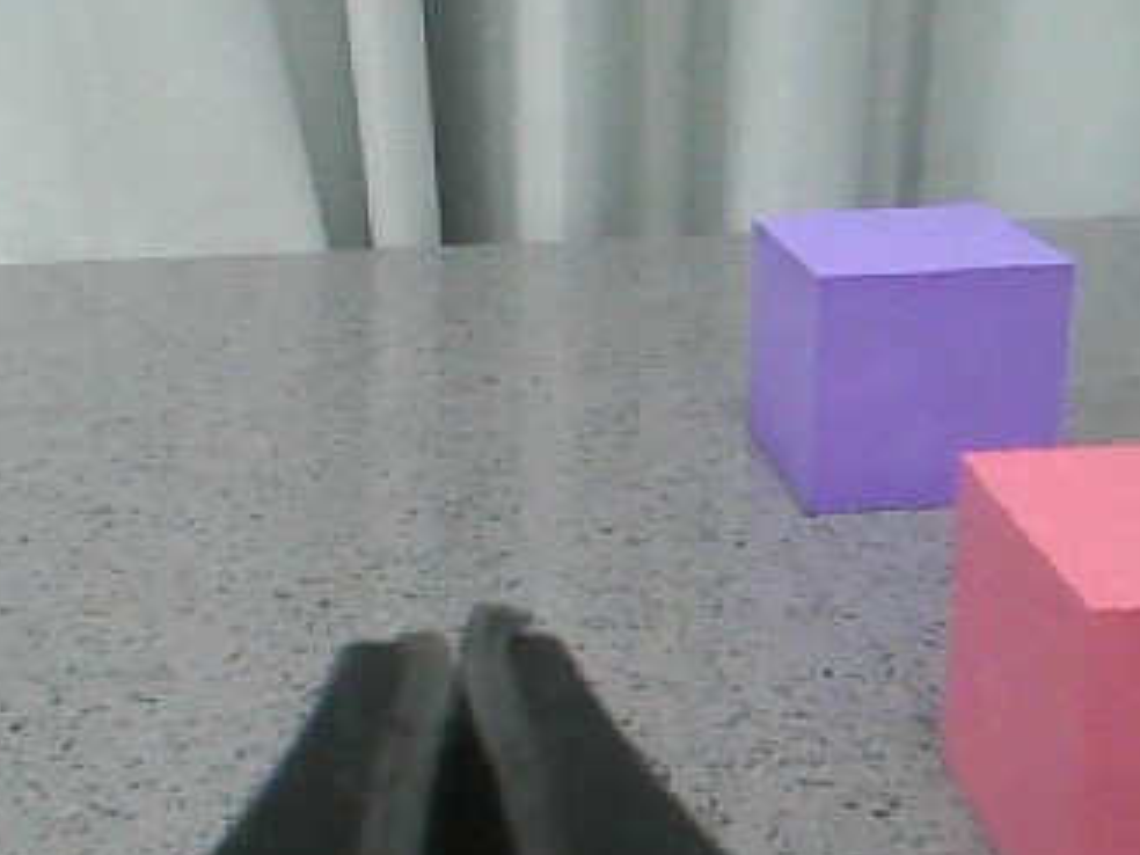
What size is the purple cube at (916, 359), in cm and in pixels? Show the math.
Actual span ≈ 7.9 cm
Endpoints: (752, 359), (1065, 359)
Span in the image = 1065 − 752 = 313 px
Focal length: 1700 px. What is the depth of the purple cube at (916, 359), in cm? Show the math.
Depth = focal length × actual span ÷ span in the image = 1700 × 7.9 ÷ 313 = 42.9 cm
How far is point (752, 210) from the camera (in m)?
0.673
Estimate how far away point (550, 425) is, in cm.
47.0
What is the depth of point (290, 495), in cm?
43.2
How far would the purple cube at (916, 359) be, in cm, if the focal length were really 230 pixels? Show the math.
Depth = focal length × actual span ÷ span in the image = 230 × 7.9 ÷ 313 = 5.8 cm
